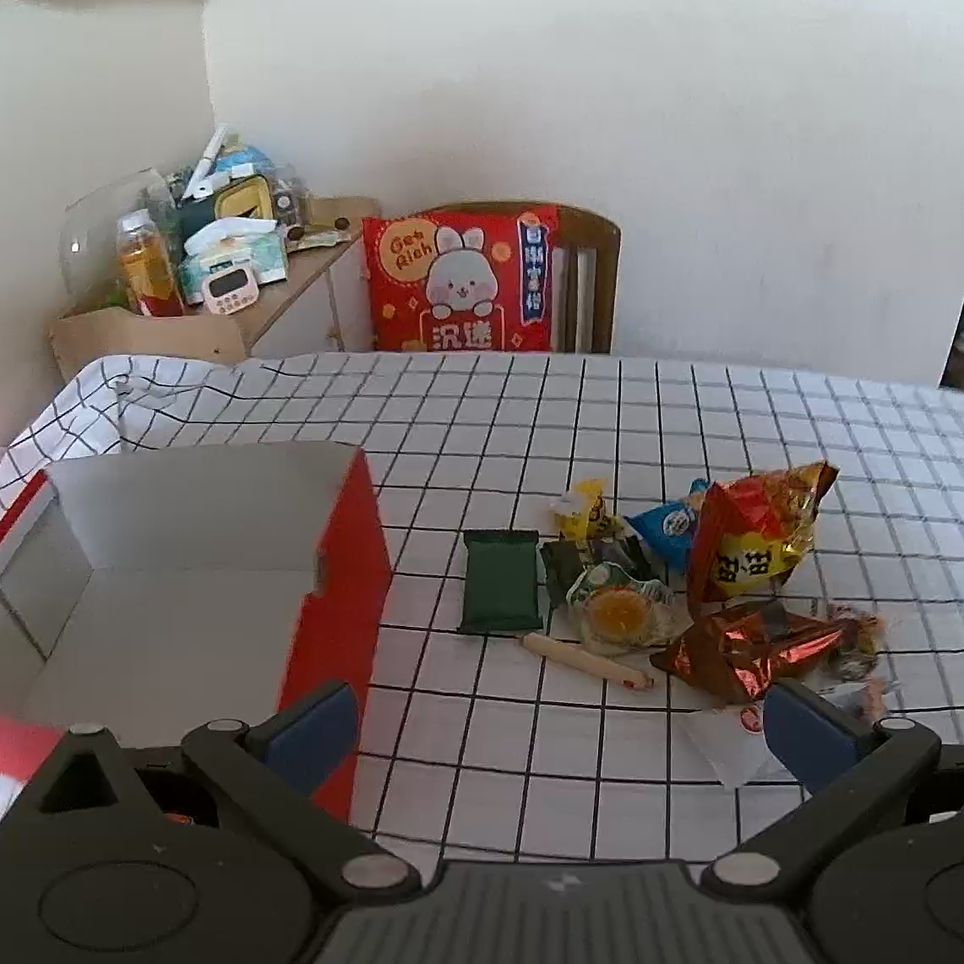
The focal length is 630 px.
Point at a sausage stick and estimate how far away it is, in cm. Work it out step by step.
Pixel: (586, 660)
Edges: (520, 637), (654, 685)
Size in the image = √((654 − 520)² + (685 − 637)²) = 142 px
Real size ≈ 8.6 cm
Distance = focal length × real size ÷ size in the image = 630 × 8.6 ÷ 142 = 38.2 cm
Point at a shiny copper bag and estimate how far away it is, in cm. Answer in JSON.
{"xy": [747, 651], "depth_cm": 30.2}
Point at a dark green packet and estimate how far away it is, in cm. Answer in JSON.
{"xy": [499, 581], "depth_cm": 41.3}
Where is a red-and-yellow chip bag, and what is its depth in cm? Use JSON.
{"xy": [755, 533], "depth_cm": 34.4}
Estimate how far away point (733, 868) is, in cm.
6.0
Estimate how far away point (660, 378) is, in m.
0.623
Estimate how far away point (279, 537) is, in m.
0.407
